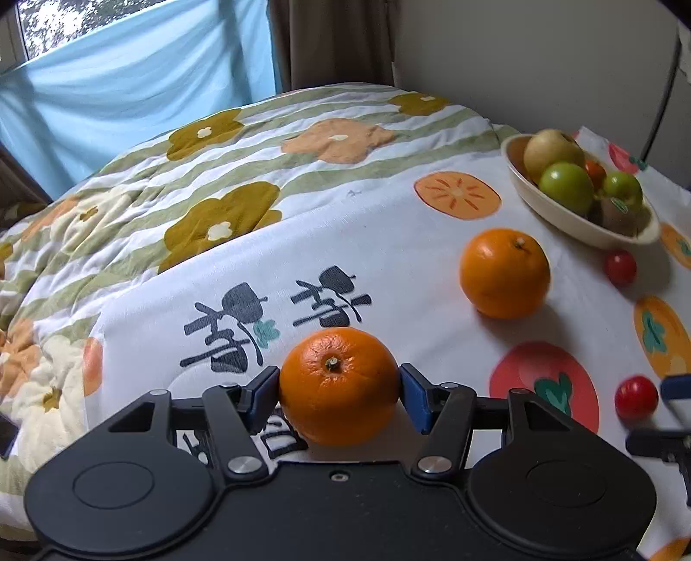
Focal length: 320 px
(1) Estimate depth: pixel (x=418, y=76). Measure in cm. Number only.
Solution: 112.1
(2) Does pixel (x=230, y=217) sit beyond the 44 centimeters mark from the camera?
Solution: yes
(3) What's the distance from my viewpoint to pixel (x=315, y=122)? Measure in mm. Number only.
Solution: 840
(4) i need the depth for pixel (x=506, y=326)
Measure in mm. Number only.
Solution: 190
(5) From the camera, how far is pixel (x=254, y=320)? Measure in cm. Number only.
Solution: 20.7
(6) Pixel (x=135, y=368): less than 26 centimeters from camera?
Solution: yes
